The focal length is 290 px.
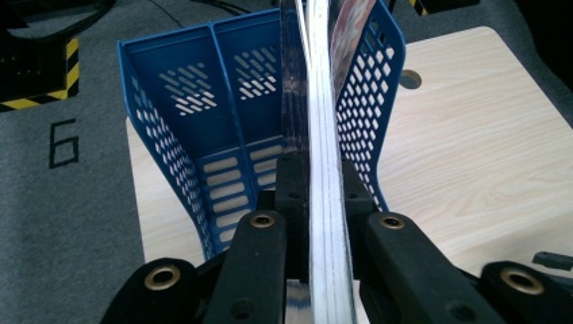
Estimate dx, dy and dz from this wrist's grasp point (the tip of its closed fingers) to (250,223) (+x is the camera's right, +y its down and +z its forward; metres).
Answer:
(-0.018, 0.008, -0.040)

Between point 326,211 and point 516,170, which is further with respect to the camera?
point 516,170

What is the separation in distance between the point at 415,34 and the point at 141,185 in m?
1.47

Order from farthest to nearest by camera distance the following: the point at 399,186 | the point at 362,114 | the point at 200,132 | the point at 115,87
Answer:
1. the point at 115,87
2. the point at 399,186
3. the point at 200,132
4. the point at 362,114

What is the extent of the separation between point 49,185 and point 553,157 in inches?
59.70

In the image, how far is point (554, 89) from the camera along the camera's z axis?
1.31m

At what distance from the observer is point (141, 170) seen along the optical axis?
1.635ft

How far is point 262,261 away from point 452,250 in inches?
19.76

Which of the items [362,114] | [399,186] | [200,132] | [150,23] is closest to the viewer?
[362,114]

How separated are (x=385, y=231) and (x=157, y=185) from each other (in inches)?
19.05

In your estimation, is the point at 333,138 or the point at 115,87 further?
the point at 115,87

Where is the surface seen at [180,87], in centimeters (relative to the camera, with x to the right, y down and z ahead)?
(-12.2, -8.7, 33.8)

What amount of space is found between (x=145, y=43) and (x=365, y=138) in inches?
11.38

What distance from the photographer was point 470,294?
0.05m

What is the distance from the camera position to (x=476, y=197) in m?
0.50

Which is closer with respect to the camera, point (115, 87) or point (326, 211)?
point (326, 211)

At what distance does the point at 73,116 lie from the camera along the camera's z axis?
1229 millimetres

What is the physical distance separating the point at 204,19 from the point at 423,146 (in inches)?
52.32

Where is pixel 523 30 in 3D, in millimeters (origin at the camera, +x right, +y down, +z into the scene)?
(1203, -670, 1477)

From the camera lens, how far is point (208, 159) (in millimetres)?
509

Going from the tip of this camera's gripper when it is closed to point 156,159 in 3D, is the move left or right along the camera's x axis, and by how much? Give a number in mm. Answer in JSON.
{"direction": "left", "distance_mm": 130}

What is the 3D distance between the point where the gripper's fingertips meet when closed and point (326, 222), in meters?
0.04

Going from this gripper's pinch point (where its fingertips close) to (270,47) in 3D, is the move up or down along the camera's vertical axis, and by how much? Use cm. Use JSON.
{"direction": "up", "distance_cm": 13.7}

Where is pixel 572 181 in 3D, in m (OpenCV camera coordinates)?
(0.506, 0.034, 0.516)

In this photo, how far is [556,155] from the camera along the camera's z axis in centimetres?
53.4

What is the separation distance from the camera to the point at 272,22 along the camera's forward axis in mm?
299

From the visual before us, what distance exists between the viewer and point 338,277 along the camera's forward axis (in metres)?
0.07
